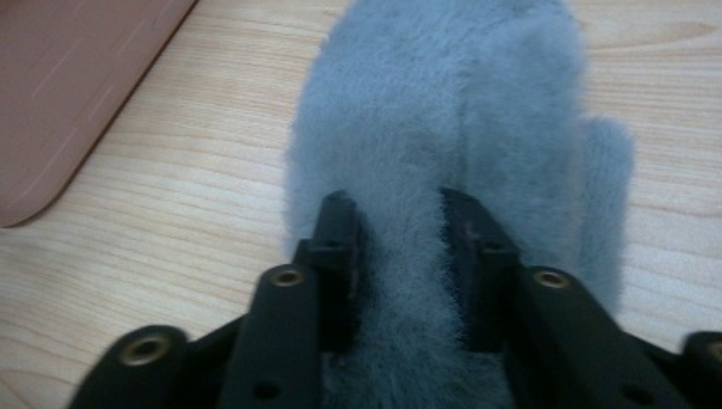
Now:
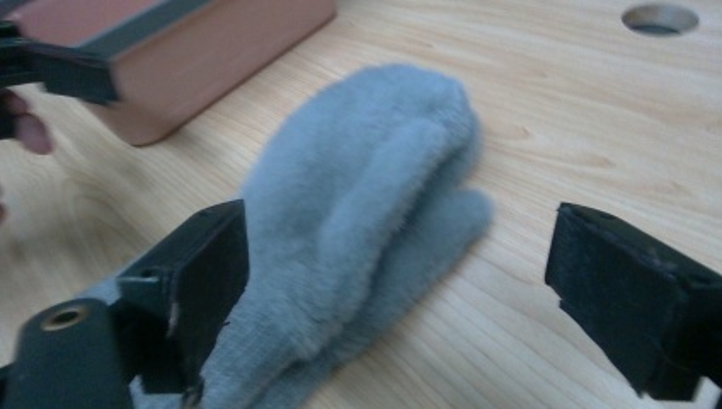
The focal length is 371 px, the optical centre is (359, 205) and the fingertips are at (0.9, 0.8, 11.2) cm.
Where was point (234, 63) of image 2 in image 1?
[121, 51]
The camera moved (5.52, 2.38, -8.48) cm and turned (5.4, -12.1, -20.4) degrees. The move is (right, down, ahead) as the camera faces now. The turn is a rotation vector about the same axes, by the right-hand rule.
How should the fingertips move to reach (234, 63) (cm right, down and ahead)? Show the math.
In image 1: (121, 51)
Lens distortion: small
Corrected for the turn = (121, 51) rotated by (-5.4, 12.1, 20.4) degrees = (277, 50)
Shift in x = 277 - 234 = 43 px
Pixels from centre = 277 - 359 = -82 px
Depth = (focal length × move right - pixels from centre × move ahead) / shift = (371 × 5.52 - (-82) × (-8.48)) / 43 = (2047.92 - 695.36) / 43 = 1352.56 / 43 = 31.5 cm
Right of the camera ≈ -10.8 cm
Down from the camera ≈ -12.1 cm
From the fingertips = (right, down, depth) - fingertips = (-10.8, -12.1, 31.5) - (0.9, 0.8, 11.2) = (-11.7, -12.9, 20.3) cm
Between the fingers? no
